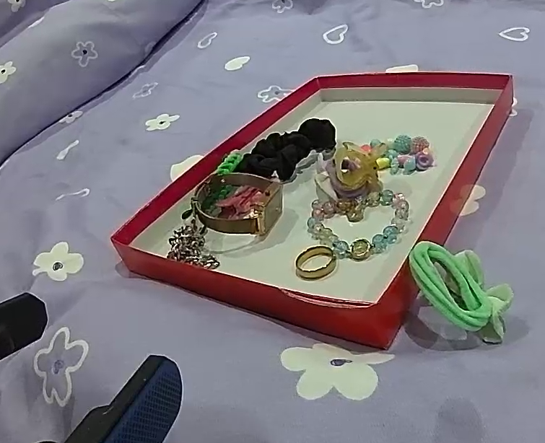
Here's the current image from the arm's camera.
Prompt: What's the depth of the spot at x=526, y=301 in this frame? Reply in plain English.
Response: The spot at x=526, y=301 sits about 0.179 m away.

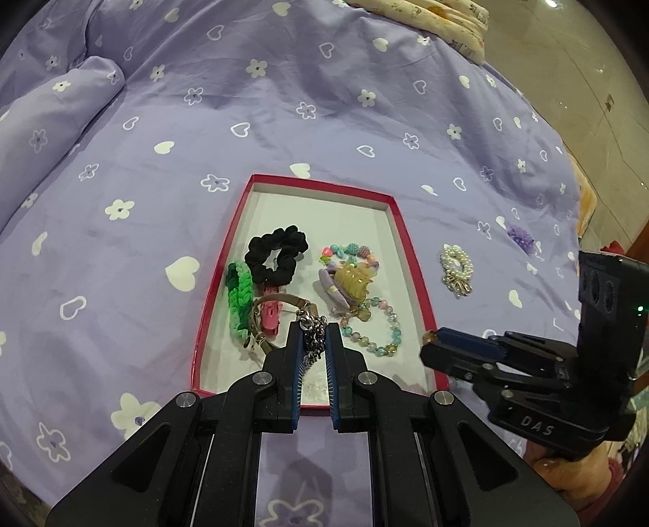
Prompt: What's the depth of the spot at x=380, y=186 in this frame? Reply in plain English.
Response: The spot at x=380, y=186 sits about 0.402 m away.

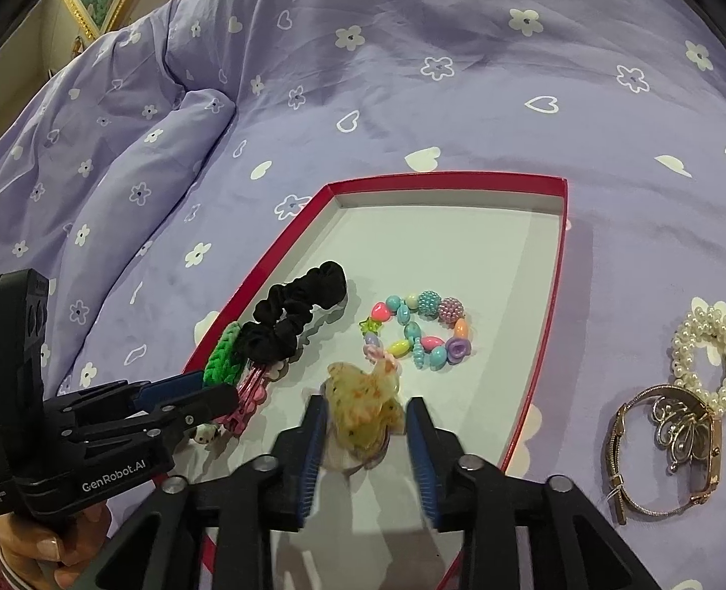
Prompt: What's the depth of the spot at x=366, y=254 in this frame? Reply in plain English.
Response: The spot at x=366, y=254 sits about 0.231 m away.

